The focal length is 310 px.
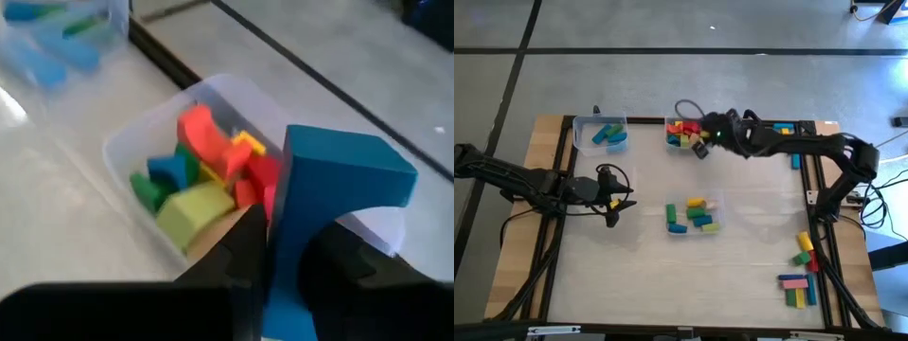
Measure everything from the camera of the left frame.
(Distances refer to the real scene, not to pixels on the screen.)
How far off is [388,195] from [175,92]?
12.63 inches

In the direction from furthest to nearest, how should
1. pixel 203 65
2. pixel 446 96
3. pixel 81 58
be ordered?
1. pixel 446 96
2. pixel 203 65
3. pixel 81 58

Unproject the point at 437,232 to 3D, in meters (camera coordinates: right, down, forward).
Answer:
(0.938, 0.276, 1.300)

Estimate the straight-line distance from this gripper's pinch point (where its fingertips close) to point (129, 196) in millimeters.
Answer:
211

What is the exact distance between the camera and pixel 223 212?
250 millimetres

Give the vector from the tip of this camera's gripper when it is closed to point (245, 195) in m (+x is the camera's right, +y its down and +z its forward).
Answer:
(-0.002, 0.003, 0.156)

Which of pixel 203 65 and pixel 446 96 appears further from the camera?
pixel 446 96

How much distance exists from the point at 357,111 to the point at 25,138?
5.347 ft

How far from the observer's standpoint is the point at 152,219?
0.918 ft

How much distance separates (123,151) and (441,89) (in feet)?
7.26

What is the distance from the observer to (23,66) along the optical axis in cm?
34.2

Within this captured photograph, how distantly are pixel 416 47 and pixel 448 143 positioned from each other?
2.900ft

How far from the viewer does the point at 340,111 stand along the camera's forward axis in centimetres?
160.8

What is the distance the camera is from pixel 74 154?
1.000ft

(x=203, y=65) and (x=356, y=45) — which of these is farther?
(x=356, y=45)

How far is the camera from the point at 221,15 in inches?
74.72

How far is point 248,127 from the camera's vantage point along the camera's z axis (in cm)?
31.9

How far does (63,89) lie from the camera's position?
1.127 feet

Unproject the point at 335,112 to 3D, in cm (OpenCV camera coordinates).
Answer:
(58.3, -30.9, 160.0)

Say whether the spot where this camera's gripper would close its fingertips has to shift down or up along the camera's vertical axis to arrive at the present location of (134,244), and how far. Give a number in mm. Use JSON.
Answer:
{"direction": "down", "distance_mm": 45}

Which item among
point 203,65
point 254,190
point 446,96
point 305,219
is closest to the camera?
point 305,219

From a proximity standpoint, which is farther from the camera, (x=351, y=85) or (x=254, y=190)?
(x=351, y=85)

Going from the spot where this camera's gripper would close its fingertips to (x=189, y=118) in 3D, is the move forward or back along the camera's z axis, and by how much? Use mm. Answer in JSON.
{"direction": "forward", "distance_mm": 157}

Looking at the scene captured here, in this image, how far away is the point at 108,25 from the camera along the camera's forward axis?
33.5 centimetres

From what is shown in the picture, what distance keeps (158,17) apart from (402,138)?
1521 millimetres

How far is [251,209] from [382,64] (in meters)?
2.18

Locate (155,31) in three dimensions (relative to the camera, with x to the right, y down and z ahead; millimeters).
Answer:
(-389, -762, 1714)
